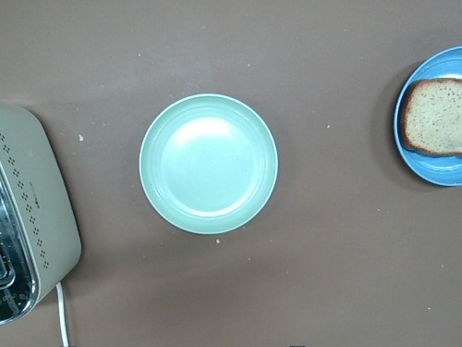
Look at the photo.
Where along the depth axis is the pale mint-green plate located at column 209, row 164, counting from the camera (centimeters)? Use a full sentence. The pale mint-green plate located at column 209, row 164 appears at a camera distance of 53.0 cm.
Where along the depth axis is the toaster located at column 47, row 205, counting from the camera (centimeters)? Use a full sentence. The toaster located at column 47, row 205 appears at a camera distance of 43.7 cm.
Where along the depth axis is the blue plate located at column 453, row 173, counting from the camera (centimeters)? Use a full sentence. The blue plate located at column 453, row 173 appears at a camera distance of 54.2 cm.
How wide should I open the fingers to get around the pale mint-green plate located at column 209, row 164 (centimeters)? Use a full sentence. The pale mint-green plate located at column 209, row 164 measures 19.9 cm across.
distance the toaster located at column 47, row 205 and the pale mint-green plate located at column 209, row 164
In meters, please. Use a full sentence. The distance of the toaster located at column 47, row 205 from the pale mint-green plate located at column 209, row 164 is about 0.229 m.
